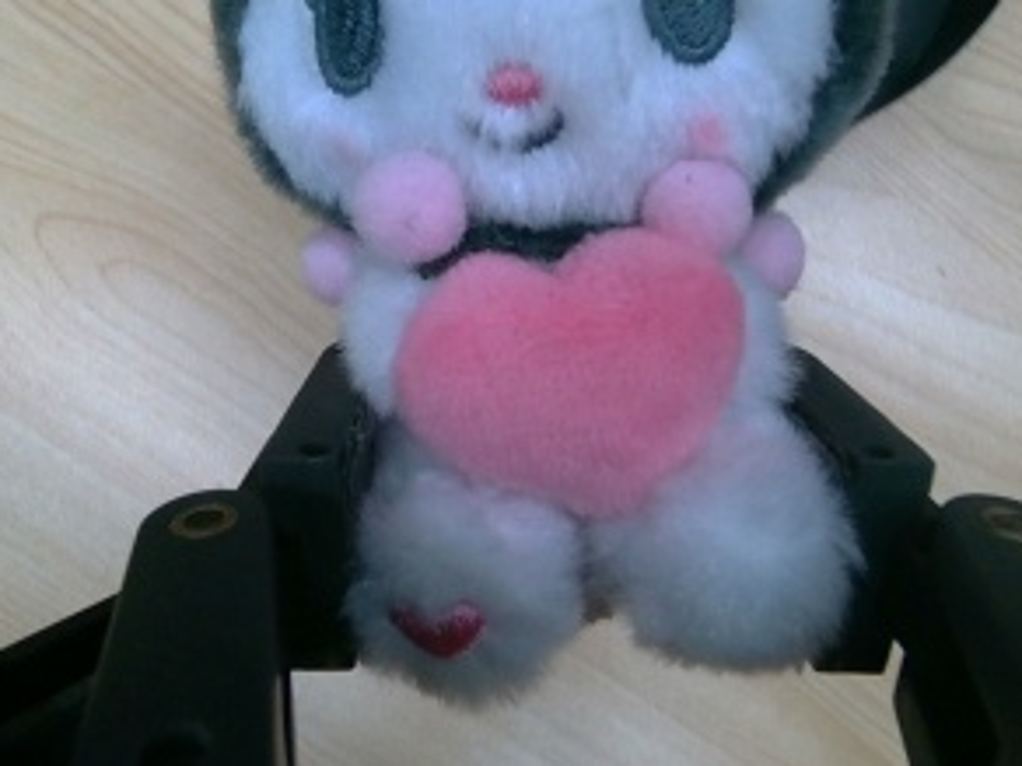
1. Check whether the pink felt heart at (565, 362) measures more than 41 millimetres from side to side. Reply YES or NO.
NO
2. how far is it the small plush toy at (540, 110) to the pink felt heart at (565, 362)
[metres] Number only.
0.020
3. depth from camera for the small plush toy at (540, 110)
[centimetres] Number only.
5.8
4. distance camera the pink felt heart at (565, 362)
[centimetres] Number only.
5.7
